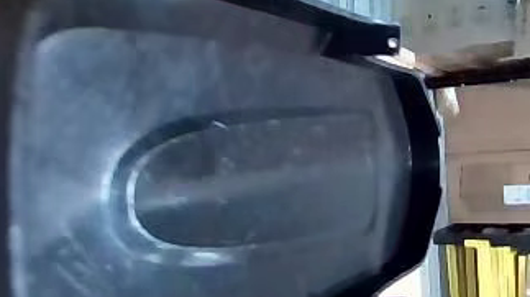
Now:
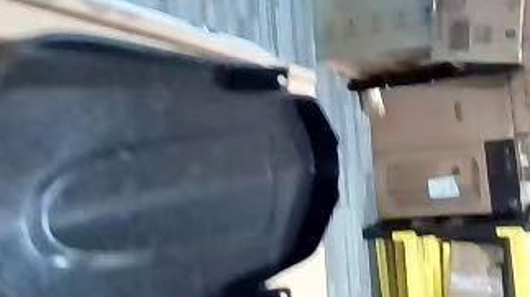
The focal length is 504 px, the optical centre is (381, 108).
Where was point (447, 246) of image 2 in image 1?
[523, 258]
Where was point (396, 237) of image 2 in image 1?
[468, 244]
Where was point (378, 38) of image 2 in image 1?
[457, 34]
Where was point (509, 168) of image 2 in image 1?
out of view
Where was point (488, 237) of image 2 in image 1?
out of view
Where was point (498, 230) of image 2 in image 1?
out of view
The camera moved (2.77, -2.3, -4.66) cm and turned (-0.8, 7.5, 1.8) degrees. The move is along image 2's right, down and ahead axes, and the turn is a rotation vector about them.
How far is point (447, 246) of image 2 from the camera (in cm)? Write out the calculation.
Same point in image 1: (523, 258)
Lens distortion: small
With the camera's turn undone = (523, 258) rotated by (0.8, -7.5, -1.8) degrees = (458, 243)
Parallax in x = 458 - 447 = 11 px
Pixels from centre = 458 - 381 = 77 px
Depth = (focal length × move right - pixels from centre × move ahead) / parallax = (504 × 2.77 - 77 × (-4.66)) / 11 = (1396.08 - (-358.82)) / 11 = 1754.9 / 11 = 159.5 cm
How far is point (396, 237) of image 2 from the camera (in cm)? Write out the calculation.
Same point in image 1: (468, 244)
Lens distortion: small
With the camera's turn undone = (468, 244) rotated by (0.8, -7.5, -1.8) degrees = (405, 233)
Parallax in x = 405 - 396 = 9 px, too small to triangulate
Depth ≈ 156.8 cm
